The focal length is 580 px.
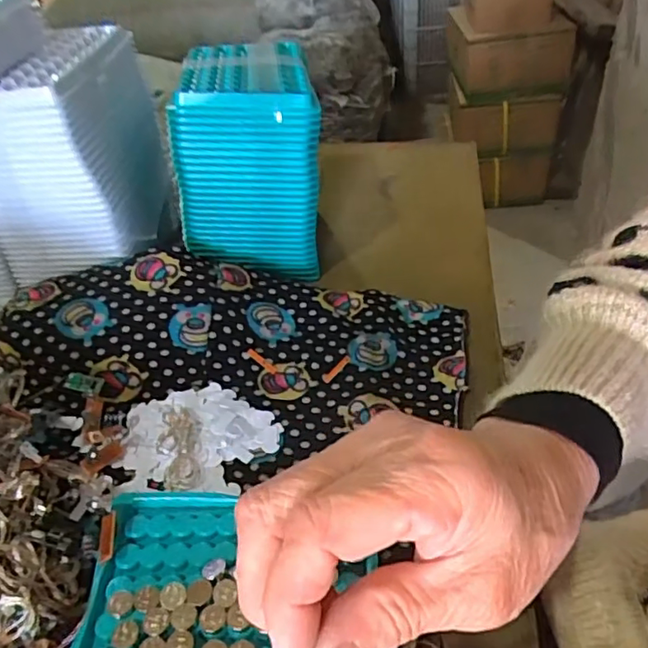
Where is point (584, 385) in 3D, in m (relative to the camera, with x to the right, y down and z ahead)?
(0.105, 0.025, 0.236)

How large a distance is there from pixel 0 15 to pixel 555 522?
40.7 cm

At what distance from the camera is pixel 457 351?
369 mm

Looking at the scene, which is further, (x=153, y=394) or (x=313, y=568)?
(x=153, y=394)

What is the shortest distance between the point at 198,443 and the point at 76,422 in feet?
0.262

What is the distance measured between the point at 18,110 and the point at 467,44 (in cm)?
158.4

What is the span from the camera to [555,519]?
0.190m

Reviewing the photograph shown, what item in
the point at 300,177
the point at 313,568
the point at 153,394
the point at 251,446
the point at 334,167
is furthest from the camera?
the point at 334,167

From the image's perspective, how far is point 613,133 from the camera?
52.42 inches

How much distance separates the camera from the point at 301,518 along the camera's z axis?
6.37 inches

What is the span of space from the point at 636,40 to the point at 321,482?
1.515m

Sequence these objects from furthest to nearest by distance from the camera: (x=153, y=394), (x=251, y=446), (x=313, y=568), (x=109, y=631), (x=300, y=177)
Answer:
(x=300, y=177), (x=153, y=394), (x=251, y=446), (x=109, y=631), (x=313, y=568)

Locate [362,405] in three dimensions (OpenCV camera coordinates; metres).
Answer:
(0.022, 0.047, 0.339)

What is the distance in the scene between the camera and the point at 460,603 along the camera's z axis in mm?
171

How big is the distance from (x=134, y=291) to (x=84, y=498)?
0.135m

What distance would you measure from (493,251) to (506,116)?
0.434 metres

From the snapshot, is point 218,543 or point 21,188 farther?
point 21,188

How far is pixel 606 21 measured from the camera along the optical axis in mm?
1663

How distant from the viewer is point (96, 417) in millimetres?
343

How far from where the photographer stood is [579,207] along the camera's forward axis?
1.749 m

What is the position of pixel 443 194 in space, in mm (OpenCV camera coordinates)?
(108, -117, 528)

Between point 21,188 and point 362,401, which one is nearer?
point 362,401

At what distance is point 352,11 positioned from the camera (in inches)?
66.95
